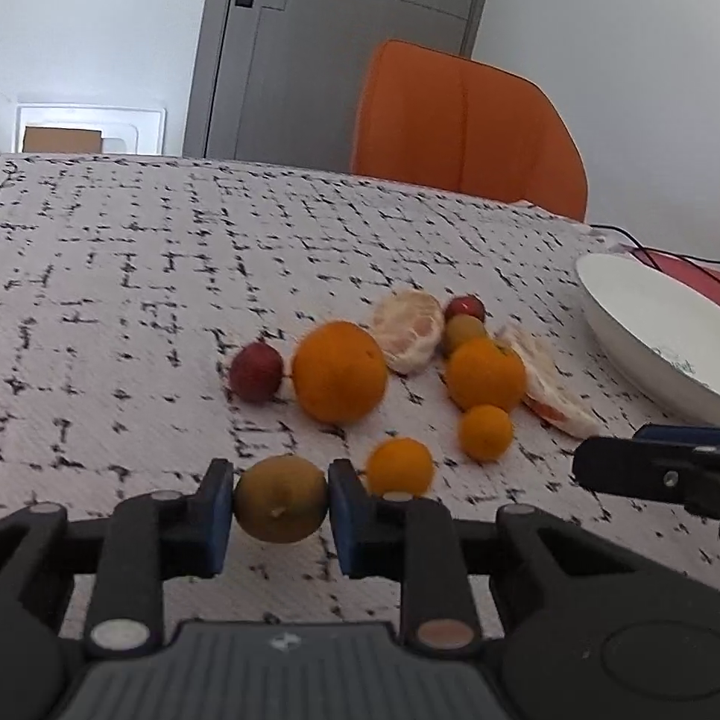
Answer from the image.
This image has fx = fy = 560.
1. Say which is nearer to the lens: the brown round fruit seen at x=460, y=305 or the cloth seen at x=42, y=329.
The cloth.
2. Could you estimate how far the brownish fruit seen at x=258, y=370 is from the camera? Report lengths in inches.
8.7 inches.
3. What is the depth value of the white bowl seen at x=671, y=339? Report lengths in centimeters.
36.2 centimeters.
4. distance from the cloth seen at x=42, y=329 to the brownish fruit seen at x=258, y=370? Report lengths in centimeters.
10.3 centimeters.
